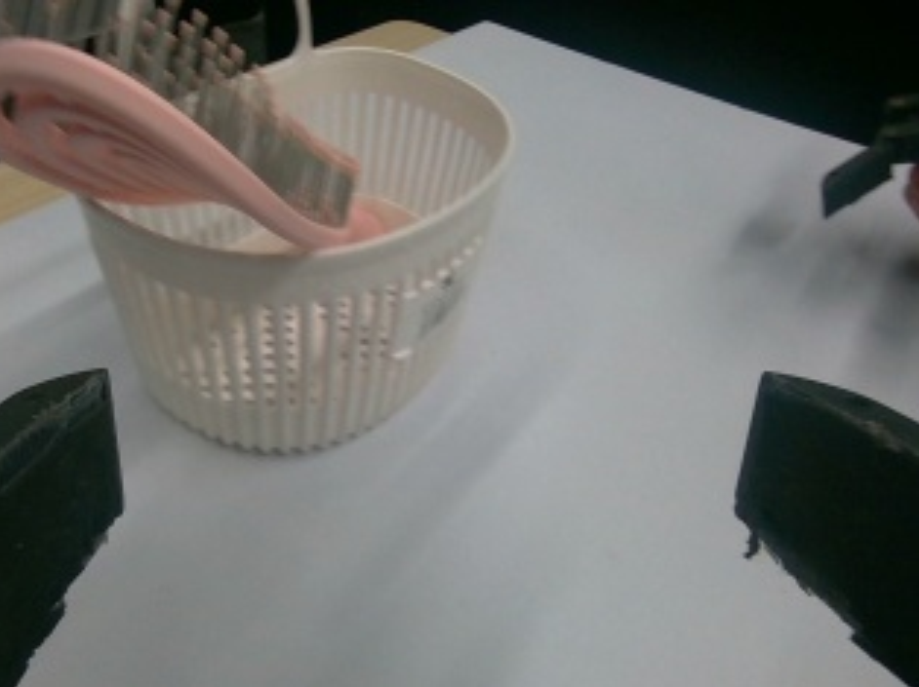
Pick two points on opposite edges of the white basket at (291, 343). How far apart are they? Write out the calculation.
Real size: about 16.9 cm
Opposite edges: (144, 372), (508, 117)
Size in the image = sqrt((508 - 144)^2 + (372 - 117)^2) = 444 px
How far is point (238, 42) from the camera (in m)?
2.24
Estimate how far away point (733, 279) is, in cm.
35.8
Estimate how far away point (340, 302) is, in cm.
19.8
